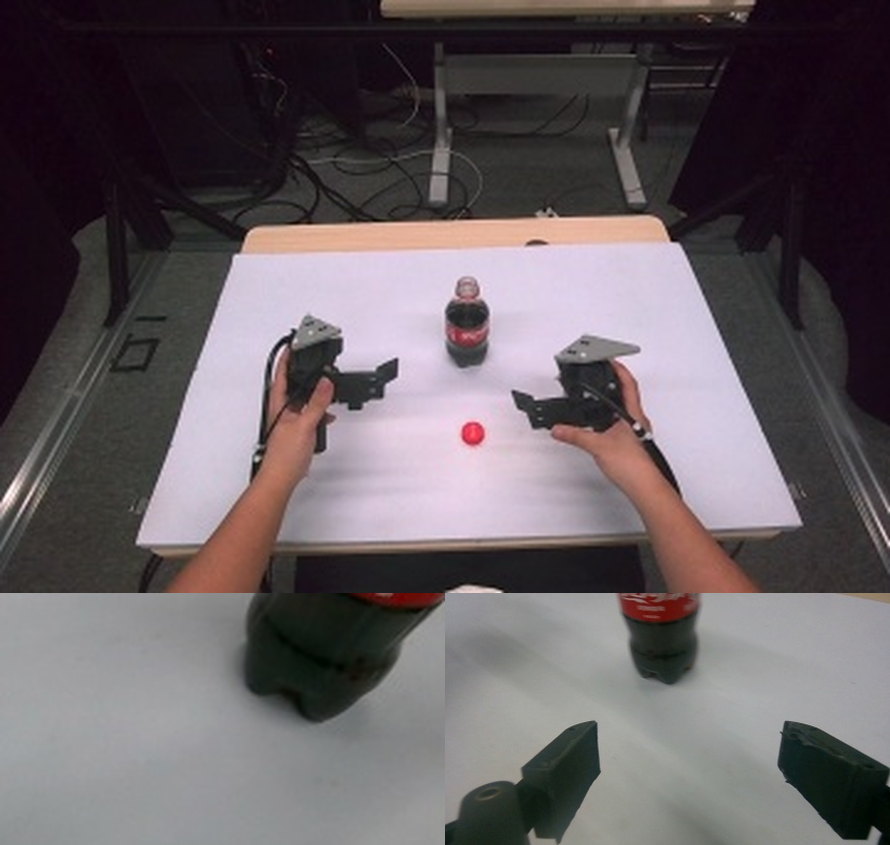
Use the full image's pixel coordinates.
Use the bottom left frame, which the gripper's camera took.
[request] Would you say point (x=433, y=721) sits under 50cm away from the camera?
[reply] yep
[request] I'm trying to figure out if point (x=66, y=791) or point (x=269, y=713) is closer to the camera. Which?
[reply] point (x=66, y=791)
[request] What's the distance from my viewpoint to point (x=110, y=835)?
[reply] 18.1cm
